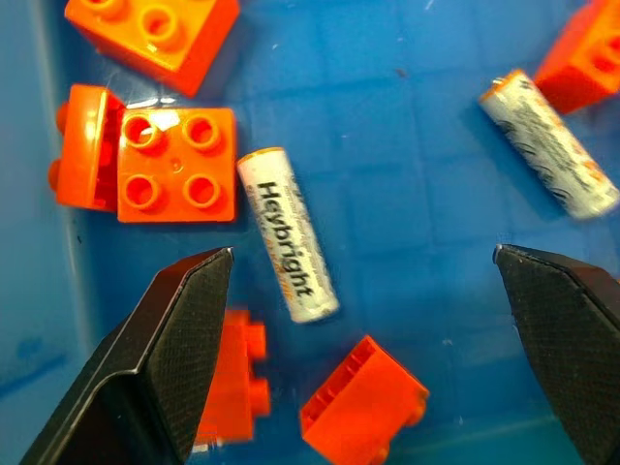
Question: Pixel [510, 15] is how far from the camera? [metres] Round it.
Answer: Around 0.13 m.

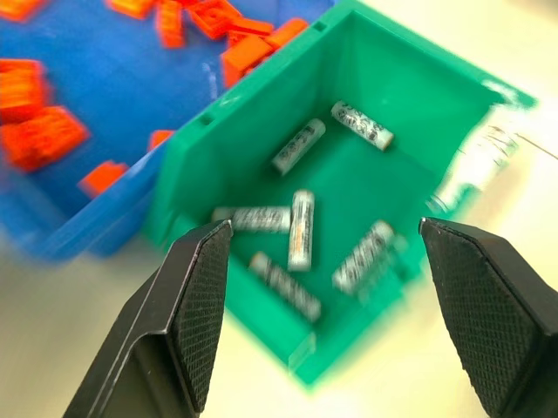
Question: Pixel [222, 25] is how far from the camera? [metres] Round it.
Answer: Around 0.28 m.

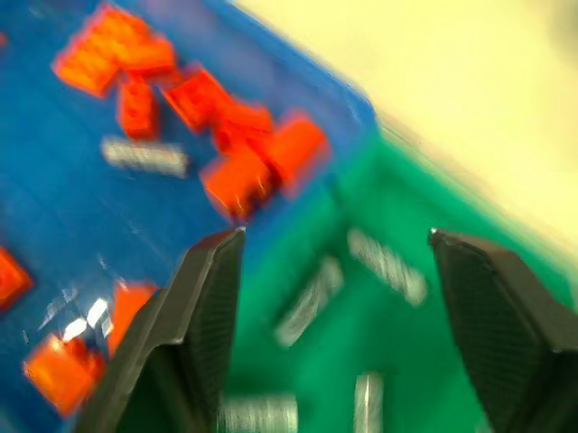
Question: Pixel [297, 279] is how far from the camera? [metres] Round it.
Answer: Around 0.18 m.

